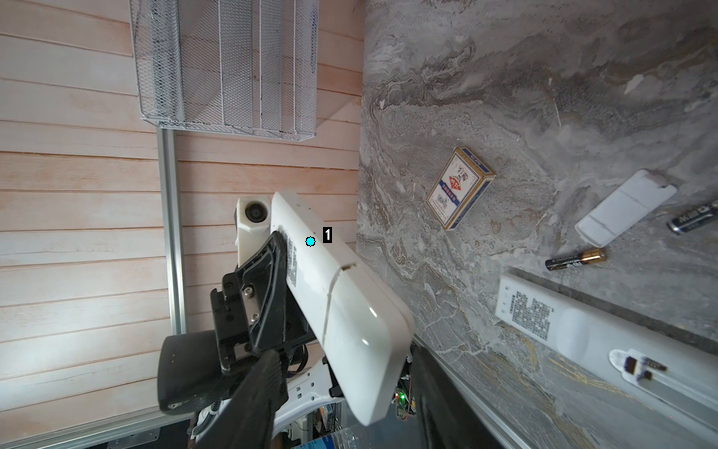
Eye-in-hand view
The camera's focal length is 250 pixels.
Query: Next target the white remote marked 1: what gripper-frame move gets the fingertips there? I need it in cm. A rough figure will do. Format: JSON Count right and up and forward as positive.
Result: {"right_cm": -2, "up_cm": 2, "forward_cm": 5}
